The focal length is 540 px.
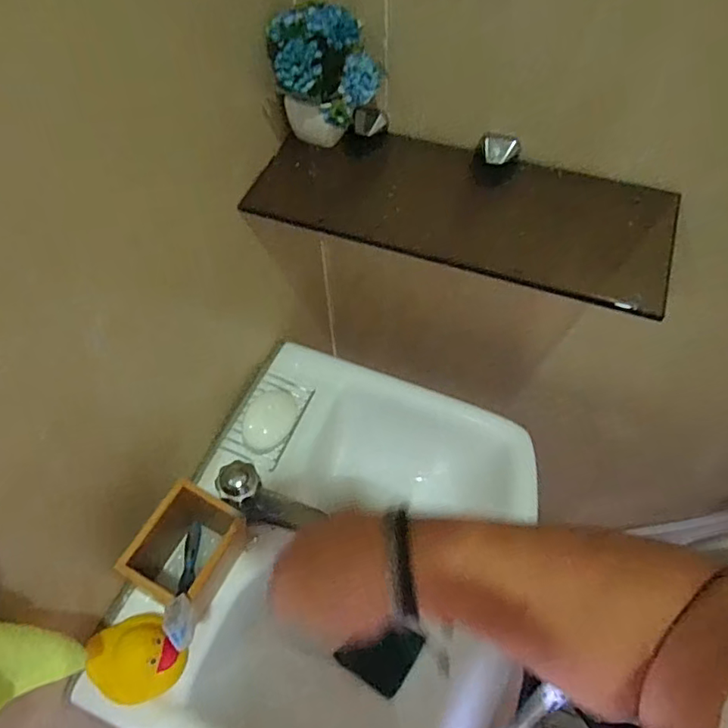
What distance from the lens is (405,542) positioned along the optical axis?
29.1 centimetres

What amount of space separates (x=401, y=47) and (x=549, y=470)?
2.274ft

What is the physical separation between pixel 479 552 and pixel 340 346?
62.5cm

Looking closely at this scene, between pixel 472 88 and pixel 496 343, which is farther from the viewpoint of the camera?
pixel 496 343

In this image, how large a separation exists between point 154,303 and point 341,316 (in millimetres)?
337

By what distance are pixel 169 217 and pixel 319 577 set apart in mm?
429

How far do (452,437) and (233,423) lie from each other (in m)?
0.261

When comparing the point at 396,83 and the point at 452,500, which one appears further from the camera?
the point at 452,500

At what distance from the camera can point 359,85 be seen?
0.455 metres

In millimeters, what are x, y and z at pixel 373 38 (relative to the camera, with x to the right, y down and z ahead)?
(8, -291, 479)

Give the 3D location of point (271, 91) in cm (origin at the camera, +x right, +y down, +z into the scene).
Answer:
(-8.6, -25.3, 49.9)

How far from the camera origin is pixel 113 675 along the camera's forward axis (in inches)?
17.70

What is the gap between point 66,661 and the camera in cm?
38.9

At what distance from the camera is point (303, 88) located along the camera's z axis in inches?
18.51

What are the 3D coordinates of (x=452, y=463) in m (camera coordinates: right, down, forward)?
(0.107, 0.120, 0.649)

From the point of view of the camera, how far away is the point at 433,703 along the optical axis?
1.834 ft

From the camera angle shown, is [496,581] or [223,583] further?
[223,583]

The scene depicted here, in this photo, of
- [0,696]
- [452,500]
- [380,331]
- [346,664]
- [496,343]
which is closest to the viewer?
[0,696]

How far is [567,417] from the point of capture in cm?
87.7

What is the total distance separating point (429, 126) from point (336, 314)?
35.2 cm

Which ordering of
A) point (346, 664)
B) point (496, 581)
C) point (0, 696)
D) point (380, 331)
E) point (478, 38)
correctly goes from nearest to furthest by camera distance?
point (496, 581), point (0, 696), point (478, 38), point (346, 664), point (380, 331)

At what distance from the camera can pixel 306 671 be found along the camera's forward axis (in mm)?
579

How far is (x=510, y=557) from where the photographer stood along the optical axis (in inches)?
11.39
